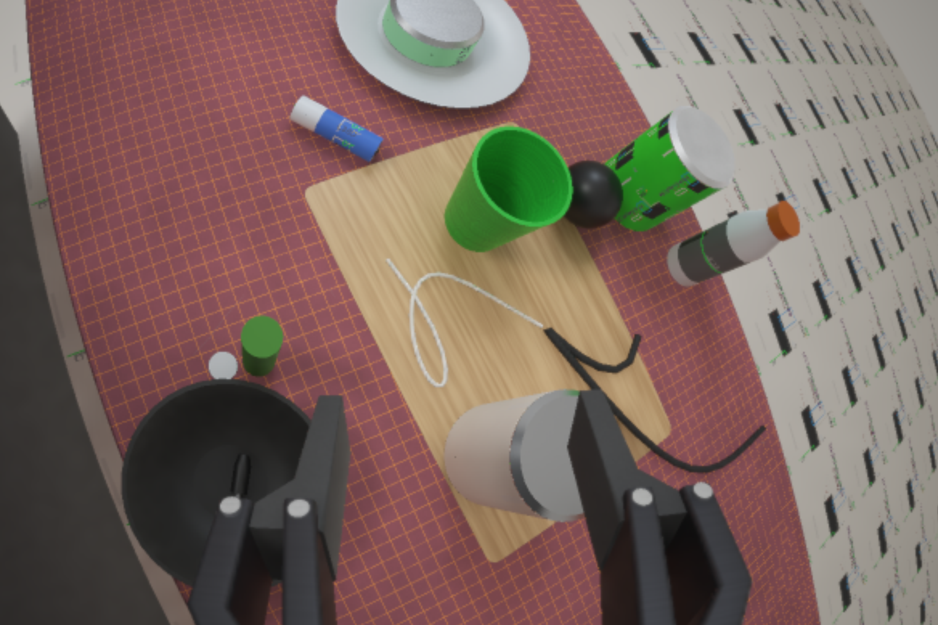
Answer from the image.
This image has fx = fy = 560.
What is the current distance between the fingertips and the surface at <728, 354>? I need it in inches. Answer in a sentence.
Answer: I'd put it at 17.6 inches.
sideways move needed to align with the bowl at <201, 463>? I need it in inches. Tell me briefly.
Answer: Best guess: 5.9 inches left.
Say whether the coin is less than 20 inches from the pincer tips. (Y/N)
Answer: Y
